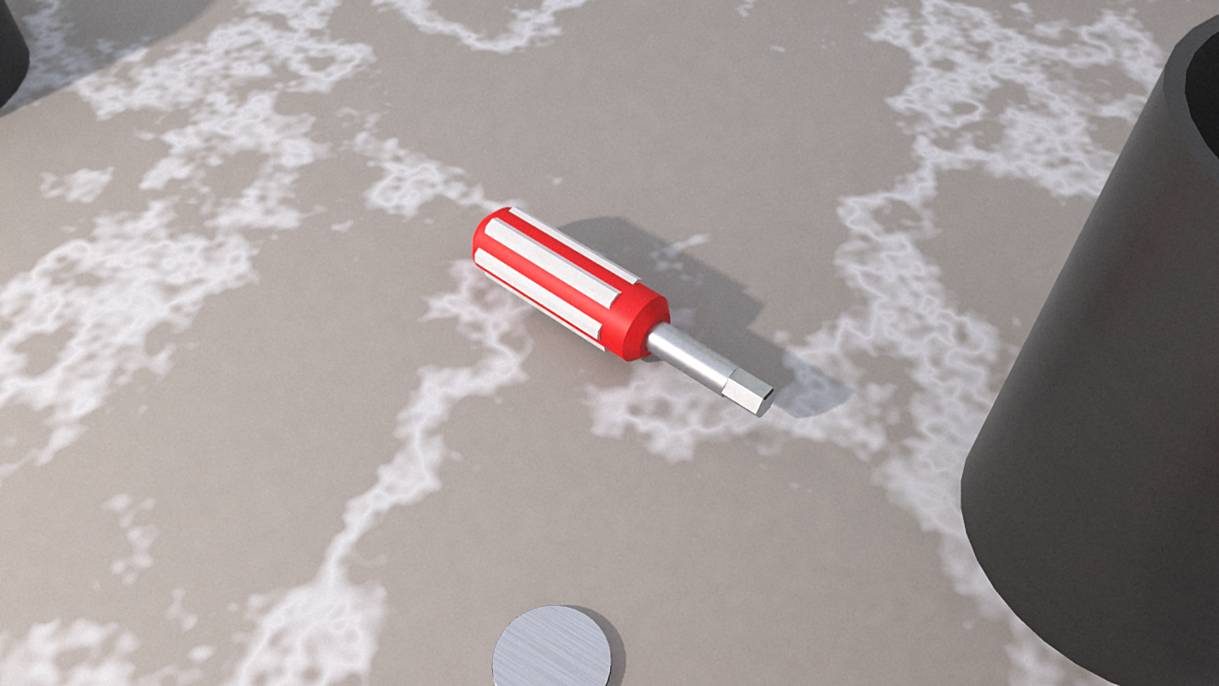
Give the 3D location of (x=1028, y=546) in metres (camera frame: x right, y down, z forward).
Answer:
(0.082, 0.040, 0.187)

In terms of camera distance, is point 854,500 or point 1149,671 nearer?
point 1149,671

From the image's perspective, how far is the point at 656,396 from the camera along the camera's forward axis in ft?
0.773

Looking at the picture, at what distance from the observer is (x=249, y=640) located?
7.63 inches

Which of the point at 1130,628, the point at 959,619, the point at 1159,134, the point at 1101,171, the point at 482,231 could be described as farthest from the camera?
the point at 1101,171

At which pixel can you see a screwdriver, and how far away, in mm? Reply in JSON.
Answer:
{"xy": [602, 302], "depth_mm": 232}

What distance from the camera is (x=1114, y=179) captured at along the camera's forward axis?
15.6 centimetres

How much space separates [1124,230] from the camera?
0.486 ft

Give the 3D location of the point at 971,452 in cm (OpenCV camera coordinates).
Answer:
(8.2, 2.5, 21.9)

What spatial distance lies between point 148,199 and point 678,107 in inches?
6.49

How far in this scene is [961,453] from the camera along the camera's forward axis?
22.5 cm

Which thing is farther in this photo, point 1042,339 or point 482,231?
point 482,231

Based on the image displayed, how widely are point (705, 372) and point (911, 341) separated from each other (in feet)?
0.198

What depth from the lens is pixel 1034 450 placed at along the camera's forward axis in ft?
0.588

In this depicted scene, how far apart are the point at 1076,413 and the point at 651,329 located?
3.86 inches

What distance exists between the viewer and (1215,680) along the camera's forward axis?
178 mm

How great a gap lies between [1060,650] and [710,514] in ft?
0.246

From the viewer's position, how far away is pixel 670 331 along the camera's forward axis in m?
0.231
